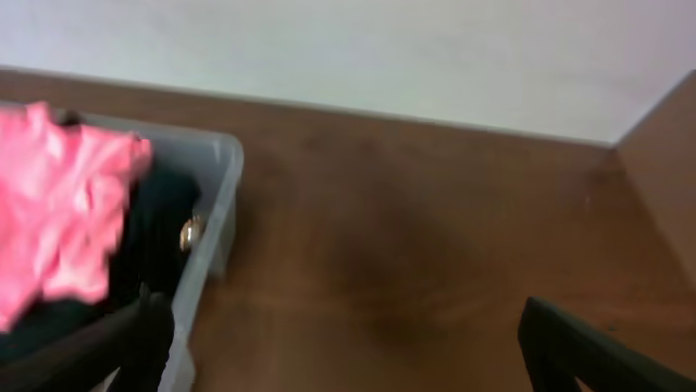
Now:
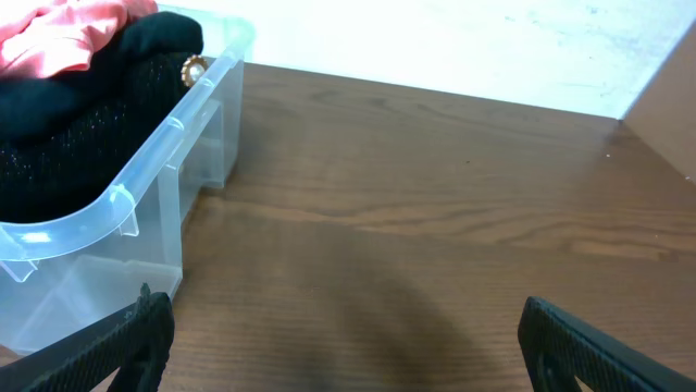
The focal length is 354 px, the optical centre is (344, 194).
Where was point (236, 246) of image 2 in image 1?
[236, 340]
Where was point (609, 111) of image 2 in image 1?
[604, 137]
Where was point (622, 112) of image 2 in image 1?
[617, 138]
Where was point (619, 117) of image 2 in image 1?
[613, 142]
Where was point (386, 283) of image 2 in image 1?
[357, 372]
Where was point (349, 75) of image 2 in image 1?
[343, 108]
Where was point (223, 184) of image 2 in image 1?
[224, 273]
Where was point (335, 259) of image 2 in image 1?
[317, 349]
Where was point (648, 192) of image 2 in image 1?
[614, 247]
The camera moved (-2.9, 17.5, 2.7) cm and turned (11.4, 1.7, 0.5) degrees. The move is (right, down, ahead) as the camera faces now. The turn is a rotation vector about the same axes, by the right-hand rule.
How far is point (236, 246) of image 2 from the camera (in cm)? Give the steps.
Match in image 1: (236, 340)
Lens distortion: small
Without the rotation = (236, 340) rotated by (-11.4, -1.7, -0.5) degrees = (213, 434)
Disparity in y = 434 - 246 = 188 px
Pixels from centre = 434 - 194 = 240 px
Depth = (focal length × move down - pixels from centre × move ahead) / disparity = (354 × 17.5 - 240 × 2.7) / 188 = (6195 - 648) / 188 = 5547 / 188 = 29.5 cm
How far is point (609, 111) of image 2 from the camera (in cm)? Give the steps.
Match in image 1: (604, 137)
Lens distortion: small
Without the rotation = (604, 137) rotated by (-11.4, -1.7, -0.5) degrees = (585, 206)
Disparity in y = 206 - 111 = 95 px
Pixels from centre = 206 - 194 = 12 px
Depth = (focal length × move down - pixels from centre × move ahead) / disparity = (354 × 17.5 - 12 × 2.7) / 95 = (6195 - 32.4) / 95 = 6162.6 / 95 = 64.9 cm
